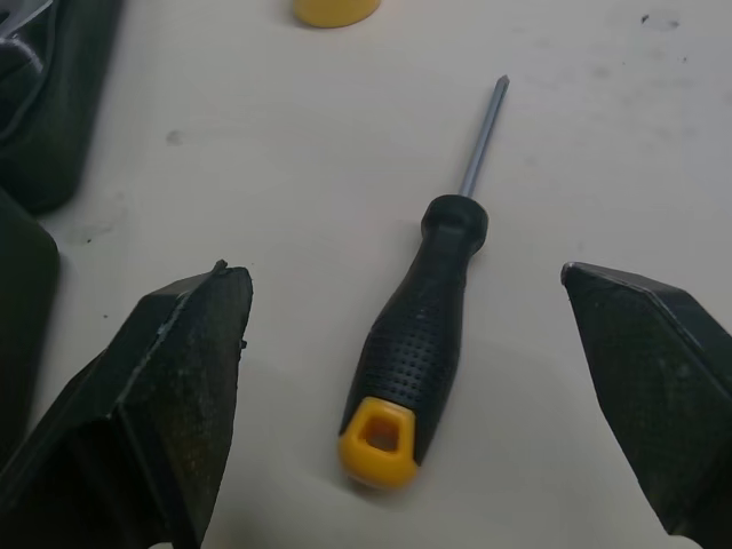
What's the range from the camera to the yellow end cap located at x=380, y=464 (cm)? 10.4
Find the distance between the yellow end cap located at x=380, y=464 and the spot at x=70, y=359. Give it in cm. 9.8
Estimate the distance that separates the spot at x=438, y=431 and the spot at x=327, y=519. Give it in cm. 3.4
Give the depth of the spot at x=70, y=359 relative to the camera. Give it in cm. 13.2
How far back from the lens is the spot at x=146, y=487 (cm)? 5.7
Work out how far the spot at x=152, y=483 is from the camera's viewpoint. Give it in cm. 5.7
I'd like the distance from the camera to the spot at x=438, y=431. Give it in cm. 11.3
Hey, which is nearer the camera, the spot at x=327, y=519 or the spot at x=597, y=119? spot at x=327, y=519
